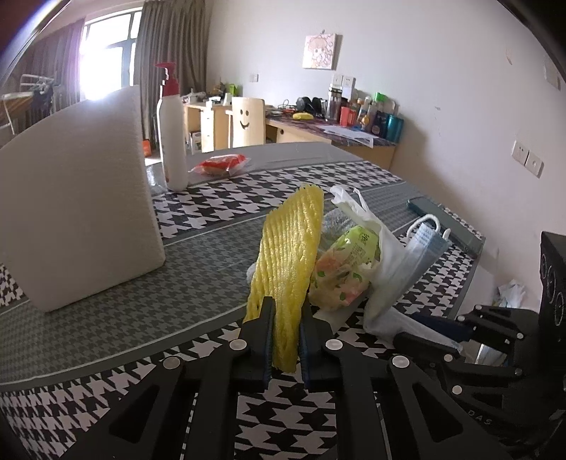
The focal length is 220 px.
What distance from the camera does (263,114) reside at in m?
0.912

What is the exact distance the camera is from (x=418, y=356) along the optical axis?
0.109m

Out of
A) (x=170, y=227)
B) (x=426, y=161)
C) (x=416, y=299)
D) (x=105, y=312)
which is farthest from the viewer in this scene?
(x=426, y=161)

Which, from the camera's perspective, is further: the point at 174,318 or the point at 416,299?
the point at 416,299

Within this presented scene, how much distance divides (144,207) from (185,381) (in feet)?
0.442

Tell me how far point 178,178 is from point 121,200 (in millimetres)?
172

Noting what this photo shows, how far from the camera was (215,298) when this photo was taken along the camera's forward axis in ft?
0.524

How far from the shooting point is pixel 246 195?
288mm

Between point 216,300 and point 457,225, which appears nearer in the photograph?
point 216,300

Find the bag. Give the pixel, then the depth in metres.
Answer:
(385, 258), 0.142 metres

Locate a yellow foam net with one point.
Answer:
(290, 255)

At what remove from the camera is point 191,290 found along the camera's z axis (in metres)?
0.162

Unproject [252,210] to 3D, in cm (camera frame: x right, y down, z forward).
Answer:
(-3.9, -4.4, 25.9)

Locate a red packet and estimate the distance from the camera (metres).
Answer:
[221,164], 0.336 metres

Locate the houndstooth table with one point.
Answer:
(212, 197)

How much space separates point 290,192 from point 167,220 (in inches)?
6.81

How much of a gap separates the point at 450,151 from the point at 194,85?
139.21 inches

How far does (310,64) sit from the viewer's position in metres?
1.164

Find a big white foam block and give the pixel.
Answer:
(78,212)

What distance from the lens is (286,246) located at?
130 mm

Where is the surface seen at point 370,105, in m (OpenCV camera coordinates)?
(0.474, -0.780, 0.950)

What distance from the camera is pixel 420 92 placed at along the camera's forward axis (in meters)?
0.747

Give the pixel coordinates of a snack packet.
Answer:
(343,268)
